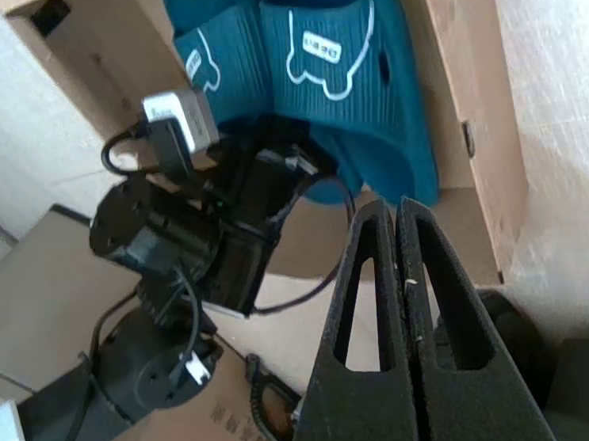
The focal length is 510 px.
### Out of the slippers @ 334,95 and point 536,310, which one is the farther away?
point 536,310

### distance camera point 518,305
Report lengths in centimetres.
59.5

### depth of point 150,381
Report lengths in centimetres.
37.9

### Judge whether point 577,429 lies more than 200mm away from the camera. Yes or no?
Yes.

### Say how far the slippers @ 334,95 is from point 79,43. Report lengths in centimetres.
24.6

